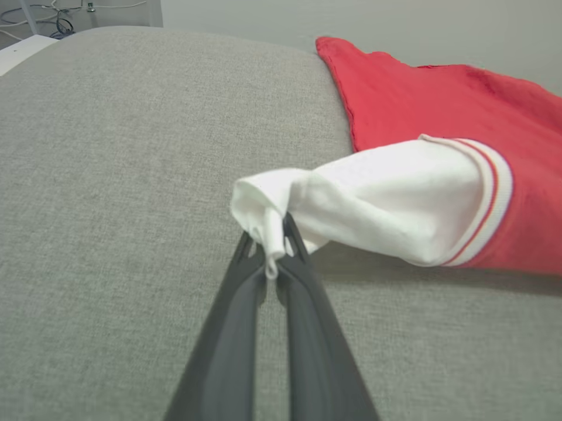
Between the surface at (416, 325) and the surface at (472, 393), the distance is four centimetres.
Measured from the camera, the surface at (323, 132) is twenty-three centimetres away.
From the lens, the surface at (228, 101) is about twenty-four centimetres away.
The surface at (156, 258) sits fifteen centimetres from the camera.
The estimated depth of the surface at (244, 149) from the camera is twenty-one centimetres.
